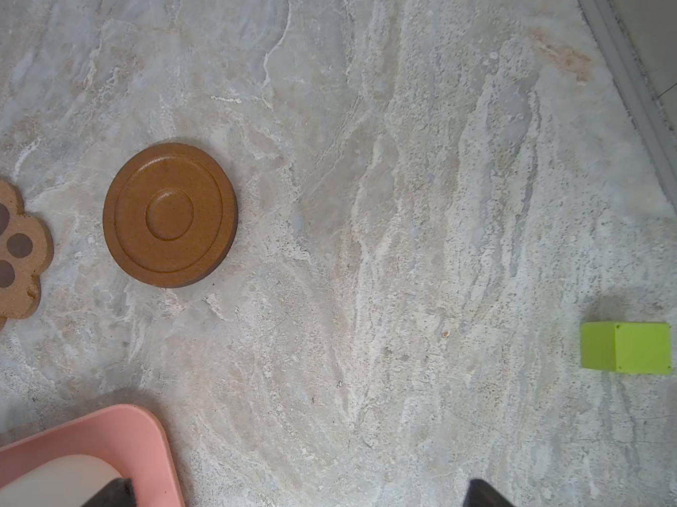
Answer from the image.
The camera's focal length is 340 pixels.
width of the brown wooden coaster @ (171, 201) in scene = 11 cm
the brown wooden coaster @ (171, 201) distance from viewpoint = 28 cm
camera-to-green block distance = 21 cm
